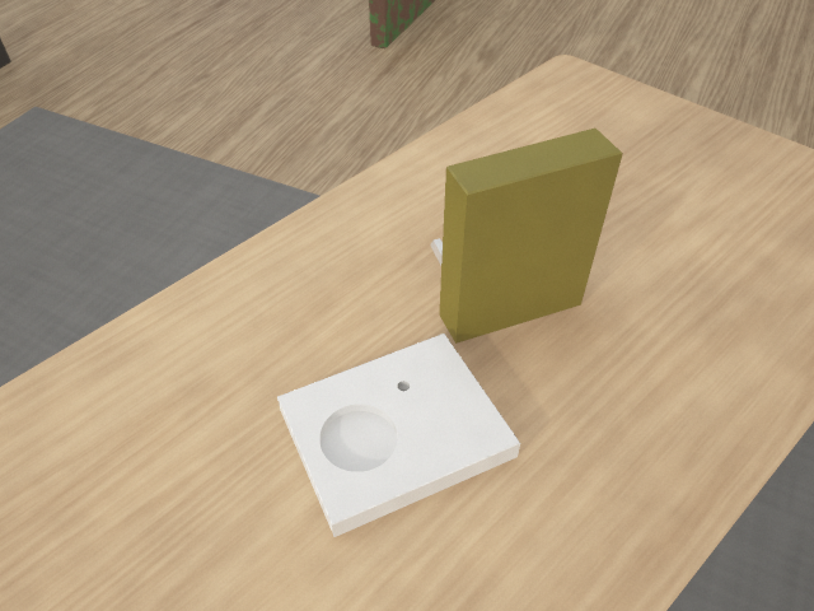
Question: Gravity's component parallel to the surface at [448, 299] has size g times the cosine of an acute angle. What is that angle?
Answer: Approximately 0 degrees.

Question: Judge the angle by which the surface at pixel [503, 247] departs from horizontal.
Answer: Approximately 90 degrees.

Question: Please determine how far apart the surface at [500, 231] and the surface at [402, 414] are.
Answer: Approximately 10.1 cm.

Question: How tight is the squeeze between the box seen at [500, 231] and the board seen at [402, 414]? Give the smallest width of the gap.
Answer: Approximately 0.7 cm.

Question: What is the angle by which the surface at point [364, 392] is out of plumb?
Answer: Approximately 90 degrees.

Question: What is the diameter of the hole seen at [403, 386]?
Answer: Approximately 0.6 cm.

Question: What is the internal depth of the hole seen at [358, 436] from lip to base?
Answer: Approximately 0.6 cm.

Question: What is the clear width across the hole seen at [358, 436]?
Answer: Approximately 3.8 cm.

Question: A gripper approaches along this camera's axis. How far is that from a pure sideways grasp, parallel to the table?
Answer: Approximately 48 degrees.

